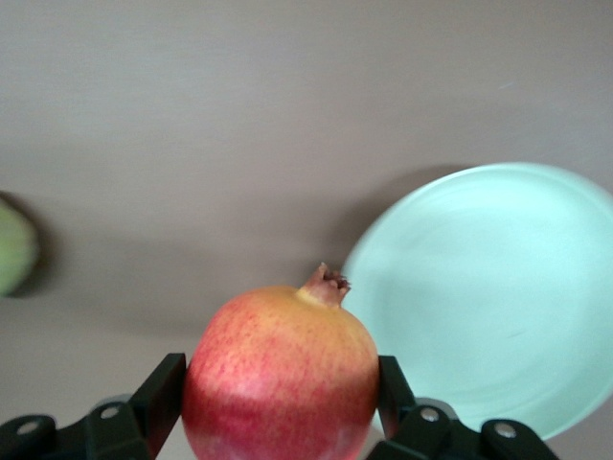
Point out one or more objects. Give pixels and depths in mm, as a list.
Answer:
- round red-yellow fruit (282, 374): 120 mm

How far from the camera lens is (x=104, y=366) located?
11.25 inches

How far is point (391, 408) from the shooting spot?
12.3cm

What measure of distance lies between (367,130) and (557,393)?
249mm

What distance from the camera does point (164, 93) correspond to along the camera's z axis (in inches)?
9.91

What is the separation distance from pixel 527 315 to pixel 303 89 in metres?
0.235

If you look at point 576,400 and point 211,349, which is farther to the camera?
point 576,400

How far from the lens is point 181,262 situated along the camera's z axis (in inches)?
10.76

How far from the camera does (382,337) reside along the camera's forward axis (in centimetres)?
27.7

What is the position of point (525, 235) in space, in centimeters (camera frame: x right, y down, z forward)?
(15.8, 0.3, 26.8)

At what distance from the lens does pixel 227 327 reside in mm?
136

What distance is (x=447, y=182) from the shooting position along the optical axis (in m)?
0.251

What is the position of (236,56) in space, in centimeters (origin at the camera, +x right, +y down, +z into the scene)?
(-4.9, -11.8, 24.9)

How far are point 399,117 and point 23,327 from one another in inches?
12.58

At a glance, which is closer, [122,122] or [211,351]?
[211,351]

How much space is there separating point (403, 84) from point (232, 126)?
0.399 ft

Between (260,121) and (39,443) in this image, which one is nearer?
(39,443)

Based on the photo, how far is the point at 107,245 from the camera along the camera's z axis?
27.0 cm
